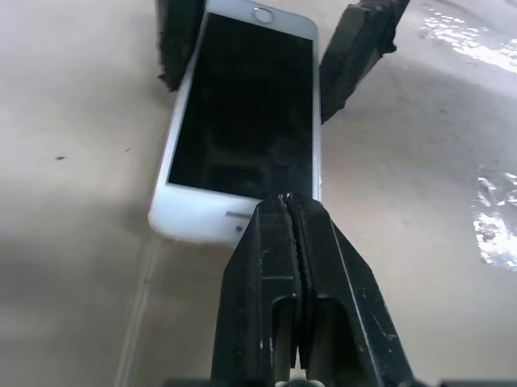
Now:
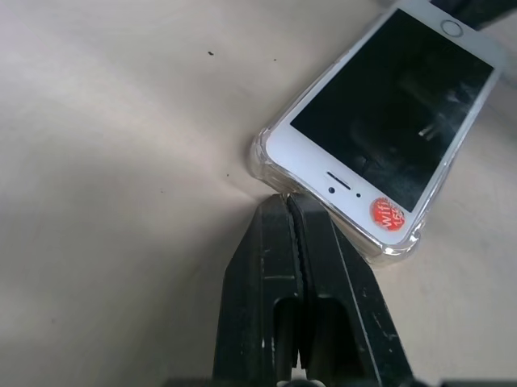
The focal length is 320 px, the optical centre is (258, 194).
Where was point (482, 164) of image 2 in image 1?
[352, 187]
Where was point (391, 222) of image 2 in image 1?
hidden
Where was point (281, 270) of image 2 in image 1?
on the gripper
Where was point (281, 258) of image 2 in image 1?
on the gripper
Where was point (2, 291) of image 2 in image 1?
out of view
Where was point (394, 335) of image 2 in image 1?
on the gripper
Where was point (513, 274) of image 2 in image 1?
[394, 298]
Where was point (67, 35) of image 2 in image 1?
out of view
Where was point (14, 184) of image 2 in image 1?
out of view
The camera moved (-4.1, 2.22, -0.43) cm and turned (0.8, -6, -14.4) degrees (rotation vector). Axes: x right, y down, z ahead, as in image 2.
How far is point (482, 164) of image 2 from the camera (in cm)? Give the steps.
In image 1: (352, 187)
Lens distortion: small
Corrected for the turn = (352, 187) rotated by (-0.8, 6, 14.4) degrees = (388, 220)
Shift in x = 388 − 482 = -94 px
Pixels from centre = 388 − 258 = 130 px
Depth = (focal length × move right − pixels from centre × move ahead) / shift = (320 × (-4.1) − 130 × (-0.43)) / (-94) = (-1312 − (-55.9)) / (-94) = -1256.1 / (-94) = 13.4 cm
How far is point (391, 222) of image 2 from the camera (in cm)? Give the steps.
In image 1: hidden, so can't triangulate
Depth by eye ≈ 10.3 cm
